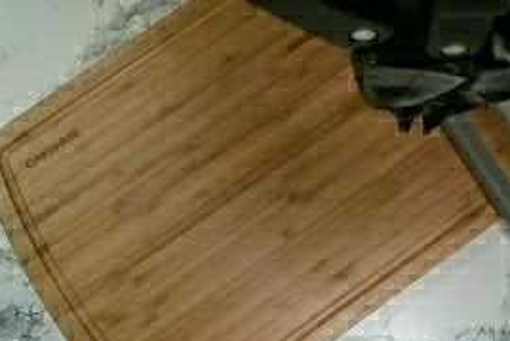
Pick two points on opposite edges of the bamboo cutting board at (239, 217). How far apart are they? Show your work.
Real size ≈ 29.0 cm
Edges: (118, 50), (329, 340)
Apparent size = √((329 - 118)² + (340 - 50)²) = 359 px
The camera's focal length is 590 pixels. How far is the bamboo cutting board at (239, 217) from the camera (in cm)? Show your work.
Distance from the camera = focal length × real size / apparent size = 590 × 29.0 / 359 = 47.7 cm
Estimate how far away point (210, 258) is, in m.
0.460
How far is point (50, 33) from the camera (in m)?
0.489
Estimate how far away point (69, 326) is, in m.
0.456
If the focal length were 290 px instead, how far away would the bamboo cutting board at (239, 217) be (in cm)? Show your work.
Distance from the camera = focal length × real size / apparent size = 290 × 29.0 / 359 = 23.4 cm
